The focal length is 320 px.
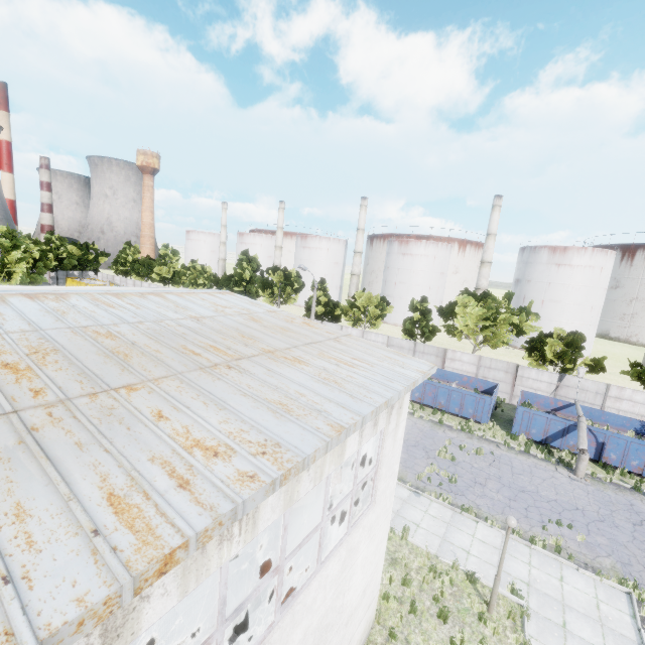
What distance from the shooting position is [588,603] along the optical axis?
11062mm

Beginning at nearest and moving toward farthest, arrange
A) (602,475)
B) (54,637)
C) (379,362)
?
(54,637) → (379,362) → (602,475)

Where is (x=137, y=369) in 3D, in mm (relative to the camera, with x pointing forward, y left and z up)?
(5156, 2957, -749)

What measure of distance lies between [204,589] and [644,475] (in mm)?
24352

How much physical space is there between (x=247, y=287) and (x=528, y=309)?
3938 cm

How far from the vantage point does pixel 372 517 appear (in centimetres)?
767

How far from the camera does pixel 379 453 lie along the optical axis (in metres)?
7.42

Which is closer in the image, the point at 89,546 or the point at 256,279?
the point at 89,546

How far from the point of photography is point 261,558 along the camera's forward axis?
9.38 metres

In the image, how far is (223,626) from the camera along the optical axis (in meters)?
3.89

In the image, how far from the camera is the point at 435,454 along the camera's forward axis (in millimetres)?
19344

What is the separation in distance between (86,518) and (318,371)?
439 centimetres

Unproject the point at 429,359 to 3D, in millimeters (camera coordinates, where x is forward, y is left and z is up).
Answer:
(32625, -10858, -3721)

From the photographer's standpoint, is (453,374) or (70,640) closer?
(70,640)

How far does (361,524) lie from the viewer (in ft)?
23.3

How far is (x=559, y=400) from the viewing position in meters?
24.5

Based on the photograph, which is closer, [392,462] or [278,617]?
[278,617]

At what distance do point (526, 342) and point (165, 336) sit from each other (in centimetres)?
3237

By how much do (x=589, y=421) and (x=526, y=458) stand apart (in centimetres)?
656

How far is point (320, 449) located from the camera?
4121mm

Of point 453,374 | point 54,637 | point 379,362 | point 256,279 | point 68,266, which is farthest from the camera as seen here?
point 68,266

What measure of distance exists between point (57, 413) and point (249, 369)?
2.82 meters

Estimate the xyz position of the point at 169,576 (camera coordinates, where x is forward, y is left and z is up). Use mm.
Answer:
(3012, 1426, -2376)
